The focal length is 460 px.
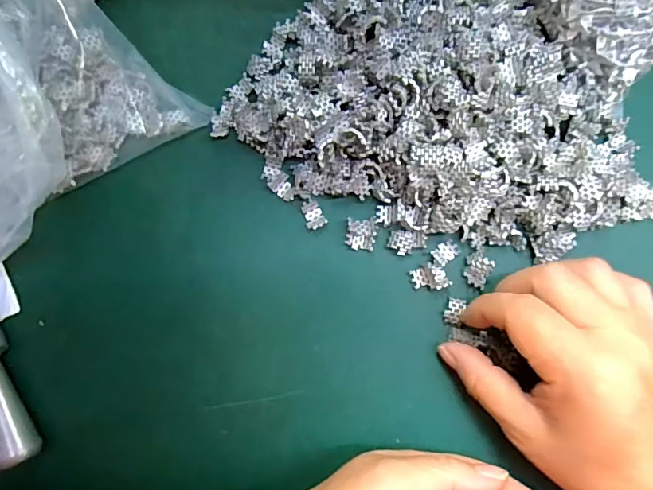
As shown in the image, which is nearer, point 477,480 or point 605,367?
point 605,367

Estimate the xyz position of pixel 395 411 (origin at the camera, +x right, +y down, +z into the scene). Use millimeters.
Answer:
(38, 91, 253)

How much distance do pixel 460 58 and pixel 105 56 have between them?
0.670ft

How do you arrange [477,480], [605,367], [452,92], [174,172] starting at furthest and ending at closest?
1. [174,172]
2. [452,92]
3. [477,480]
4. [605,367]

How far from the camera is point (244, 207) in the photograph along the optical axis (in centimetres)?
27.4

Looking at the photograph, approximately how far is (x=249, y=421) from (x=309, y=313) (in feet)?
0.220

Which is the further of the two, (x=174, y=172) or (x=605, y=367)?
(x=174, y=172)

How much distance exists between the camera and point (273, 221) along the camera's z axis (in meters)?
0.271

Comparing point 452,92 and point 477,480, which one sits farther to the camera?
point 452,92

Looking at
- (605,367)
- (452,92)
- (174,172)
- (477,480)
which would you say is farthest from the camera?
(174,172)

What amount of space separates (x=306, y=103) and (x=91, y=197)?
0.138 meters

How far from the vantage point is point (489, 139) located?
253 mm

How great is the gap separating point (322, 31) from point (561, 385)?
8.85 inches

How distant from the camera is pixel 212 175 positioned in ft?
0.908

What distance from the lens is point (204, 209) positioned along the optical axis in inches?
10.80

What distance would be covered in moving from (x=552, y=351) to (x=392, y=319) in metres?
0.088

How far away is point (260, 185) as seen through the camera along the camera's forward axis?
27.4cm

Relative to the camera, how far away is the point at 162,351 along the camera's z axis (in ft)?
0.862

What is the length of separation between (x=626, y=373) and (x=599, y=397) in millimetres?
15

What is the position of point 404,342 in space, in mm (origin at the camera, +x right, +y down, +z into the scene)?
(43, 54, 258)

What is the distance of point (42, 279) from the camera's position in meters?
0.268

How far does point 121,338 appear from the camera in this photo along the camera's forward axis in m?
0.263

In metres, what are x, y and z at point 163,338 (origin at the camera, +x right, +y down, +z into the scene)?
(-0.093, 0.053, 0.264)
